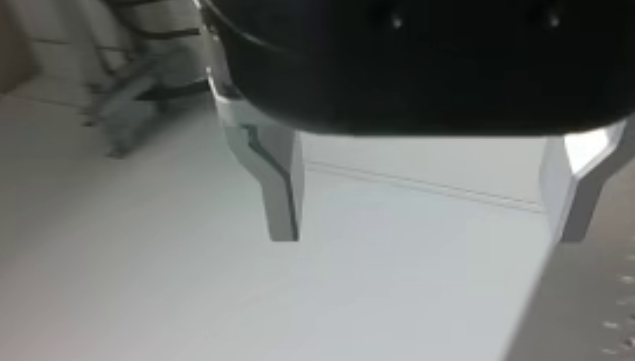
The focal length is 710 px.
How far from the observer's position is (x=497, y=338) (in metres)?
1.273

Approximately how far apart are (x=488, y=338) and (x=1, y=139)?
161.9 cm

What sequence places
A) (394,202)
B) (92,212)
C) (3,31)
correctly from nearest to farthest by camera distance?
(394,202), (92,212), (3,31)

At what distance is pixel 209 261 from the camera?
5.190ft

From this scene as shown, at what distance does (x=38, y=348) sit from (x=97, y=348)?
0.125 meters

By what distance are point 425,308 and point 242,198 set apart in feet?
1.934

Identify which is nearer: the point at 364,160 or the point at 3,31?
the point at 364,160

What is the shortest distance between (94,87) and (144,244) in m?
0.552

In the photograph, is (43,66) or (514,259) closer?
(514,259)

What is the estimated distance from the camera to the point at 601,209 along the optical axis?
0.472 m

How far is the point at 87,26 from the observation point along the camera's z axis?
1.937 meters

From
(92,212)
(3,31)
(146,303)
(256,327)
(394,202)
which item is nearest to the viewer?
(256,327)

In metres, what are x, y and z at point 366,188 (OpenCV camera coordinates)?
(0.118, 0.020, 1.695)

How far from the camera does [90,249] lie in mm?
1691

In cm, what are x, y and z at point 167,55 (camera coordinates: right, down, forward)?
(-42.8, -36.0, 208.4)

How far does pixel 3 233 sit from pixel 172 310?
595 millimetres

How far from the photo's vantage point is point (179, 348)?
54.73 inches

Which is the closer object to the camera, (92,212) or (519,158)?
(519,158)

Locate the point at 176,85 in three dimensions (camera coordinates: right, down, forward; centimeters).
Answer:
(-41.0, -27.8, 212.5)

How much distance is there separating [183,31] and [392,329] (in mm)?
1089

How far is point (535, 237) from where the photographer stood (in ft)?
4.808

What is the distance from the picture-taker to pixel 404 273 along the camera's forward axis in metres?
1.442

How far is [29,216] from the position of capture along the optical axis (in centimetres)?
185.2
